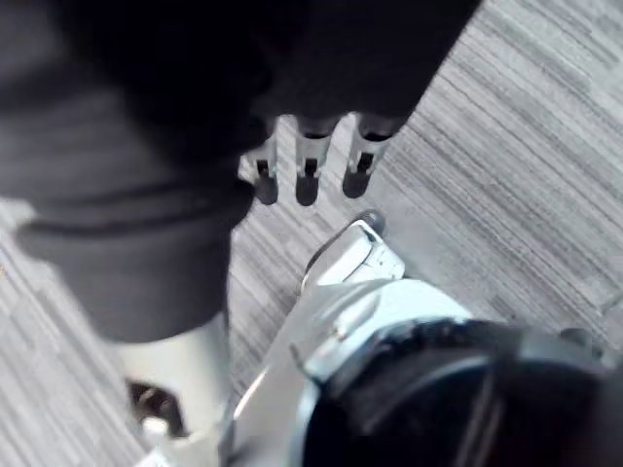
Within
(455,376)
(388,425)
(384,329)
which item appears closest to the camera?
(455,376)

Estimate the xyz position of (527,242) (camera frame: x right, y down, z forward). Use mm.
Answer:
(381, -3, 502)

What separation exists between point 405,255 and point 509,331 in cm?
50.3

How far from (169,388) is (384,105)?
84 millimetres

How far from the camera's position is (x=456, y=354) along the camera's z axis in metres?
0.069

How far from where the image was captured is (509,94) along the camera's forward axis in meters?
0.505

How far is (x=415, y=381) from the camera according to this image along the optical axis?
93 millimetres

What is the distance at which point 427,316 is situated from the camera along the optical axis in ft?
0.373

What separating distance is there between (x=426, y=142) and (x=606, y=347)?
0.452 m

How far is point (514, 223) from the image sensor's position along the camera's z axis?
507 mm

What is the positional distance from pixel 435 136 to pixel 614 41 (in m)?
0.313

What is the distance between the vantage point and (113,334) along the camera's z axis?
0.060 m

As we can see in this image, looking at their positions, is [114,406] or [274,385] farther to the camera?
[114,406]

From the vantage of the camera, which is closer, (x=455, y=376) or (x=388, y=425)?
(x=455, y=376)

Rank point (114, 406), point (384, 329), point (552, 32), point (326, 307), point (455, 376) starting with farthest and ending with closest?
1. point (114, 406)
2. point (552, 32)
3. point (326, 307)
4. point (384, 329)
5. point (455, 376)

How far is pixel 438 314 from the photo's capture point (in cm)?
11.6

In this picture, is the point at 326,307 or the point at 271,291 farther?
the point at 271,291

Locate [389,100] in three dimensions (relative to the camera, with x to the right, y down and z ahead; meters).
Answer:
(0.021, -0.035, 0.072)

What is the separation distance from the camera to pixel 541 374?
6.2 centimetres

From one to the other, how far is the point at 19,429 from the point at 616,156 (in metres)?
1.563

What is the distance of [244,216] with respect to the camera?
0.206 feet

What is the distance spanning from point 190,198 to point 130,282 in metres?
0.019

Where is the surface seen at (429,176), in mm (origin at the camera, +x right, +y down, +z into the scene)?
(232, -124, 541)
